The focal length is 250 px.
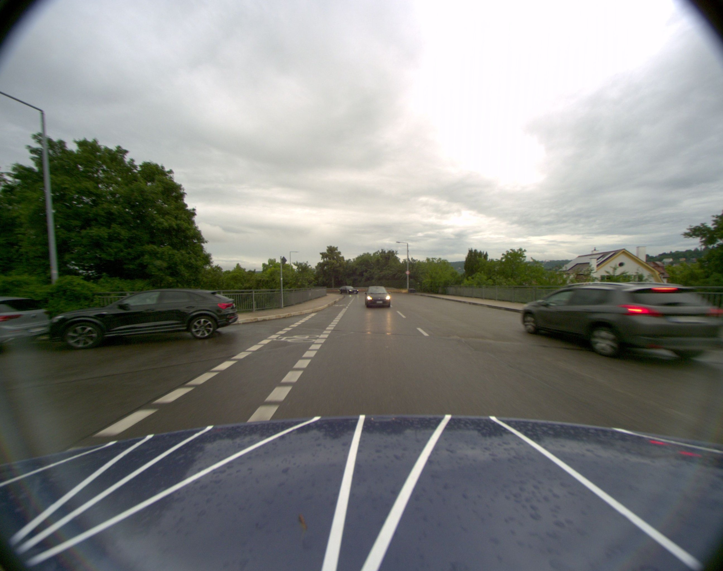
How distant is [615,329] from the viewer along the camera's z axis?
4978 millimetres

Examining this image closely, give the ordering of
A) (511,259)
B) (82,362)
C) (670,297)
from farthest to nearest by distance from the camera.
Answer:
(511,259)
(82,362)
(670,297)

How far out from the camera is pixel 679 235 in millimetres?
21604

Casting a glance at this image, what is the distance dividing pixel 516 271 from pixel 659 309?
3098 centimetres

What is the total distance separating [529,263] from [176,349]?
3525 centimetres

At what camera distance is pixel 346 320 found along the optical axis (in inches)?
483

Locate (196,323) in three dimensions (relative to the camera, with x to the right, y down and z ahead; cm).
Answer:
(-500, 107, 763)

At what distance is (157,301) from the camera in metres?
7.43

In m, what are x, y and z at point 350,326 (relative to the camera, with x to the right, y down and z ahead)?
(-0.50, 1.57, 10.45)

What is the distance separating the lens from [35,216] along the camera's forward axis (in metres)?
10.0

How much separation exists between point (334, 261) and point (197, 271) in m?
43.0

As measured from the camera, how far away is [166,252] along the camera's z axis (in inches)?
480

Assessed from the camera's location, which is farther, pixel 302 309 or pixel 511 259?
pixel 511 259

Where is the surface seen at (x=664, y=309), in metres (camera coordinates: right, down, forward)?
(5.04, 0.36, 4.25)

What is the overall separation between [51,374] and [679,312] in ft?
37.8

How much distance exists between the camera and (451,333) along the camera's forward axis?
8.53 metres

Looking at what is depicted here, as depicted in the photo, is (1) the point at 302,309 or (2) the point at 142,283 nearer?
(2) the point at 142,283

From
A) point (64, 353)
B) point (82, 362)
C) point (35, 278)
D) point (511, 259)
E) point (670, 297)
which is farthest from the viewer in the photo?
point (511, 259)

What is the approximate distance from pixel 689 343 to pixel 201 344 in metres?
10.5

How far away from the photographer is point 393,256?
51.8m

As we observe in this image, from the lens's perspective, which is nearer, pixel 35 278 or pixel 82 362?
pixel 82 362

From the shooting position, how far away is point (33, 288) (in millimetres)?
9591

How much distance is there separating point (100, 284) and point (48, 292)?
3505 mm
